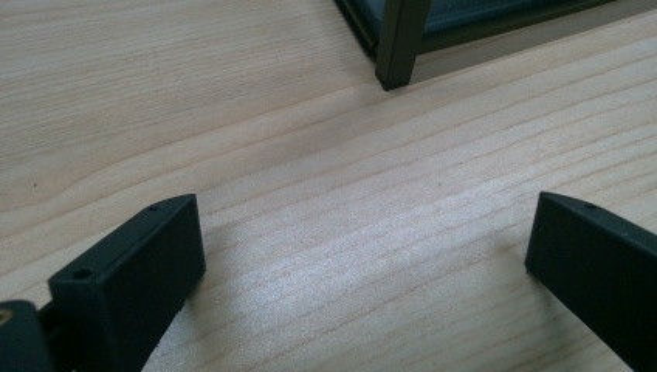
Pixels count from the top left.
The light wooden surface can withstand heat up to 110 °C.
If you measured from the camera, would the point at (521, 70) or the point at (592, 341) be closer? The point at (592, 341) is closer to the camera.
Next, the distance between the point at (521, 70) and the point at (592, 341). Around 8.1 cm, point to point.
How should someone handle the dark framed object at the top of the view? Gently, by its frame
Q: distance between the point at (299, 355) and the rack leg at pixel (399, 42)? Roughly 8.1 cm.
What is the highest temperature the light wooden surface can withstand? The wooden surface can withstand up to 110 °C.
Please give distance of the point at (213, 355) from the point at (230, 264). Estimated: 2.0 cm.
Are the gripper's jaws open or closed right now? The gripper is open.
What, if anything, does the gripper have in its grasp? Nothing
